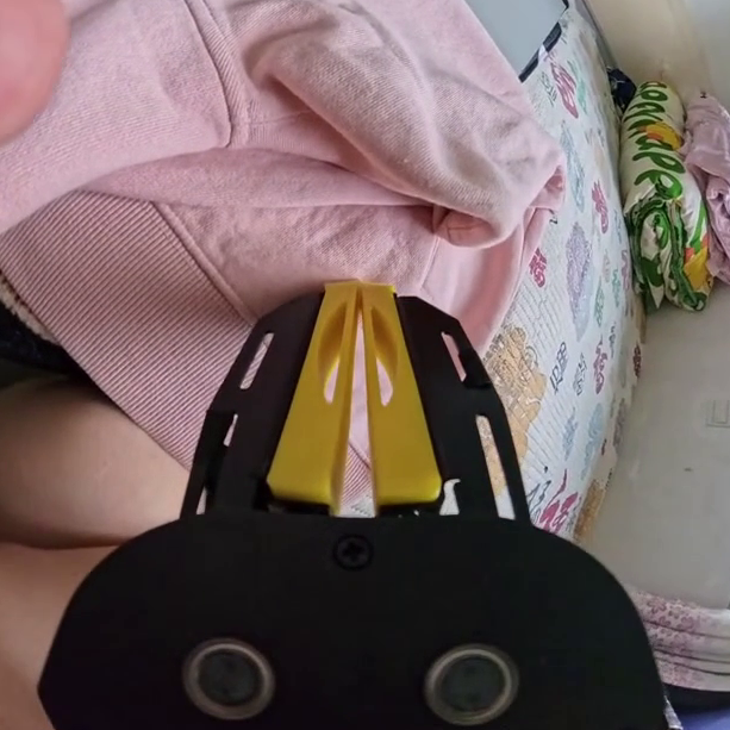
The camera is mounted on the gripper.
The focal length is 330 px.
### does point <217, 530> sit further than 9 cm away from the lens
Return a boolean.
False

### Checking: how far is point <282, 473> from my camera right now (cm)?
About 6.8 cm

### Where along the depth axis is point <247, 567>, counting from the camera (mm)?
About 49 mm

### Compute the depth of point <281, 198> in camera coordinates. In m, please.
About 0.145 m

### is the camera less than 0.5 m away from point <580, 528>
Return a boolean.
False

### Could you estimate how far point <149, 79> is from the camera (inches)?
About 3.1 in

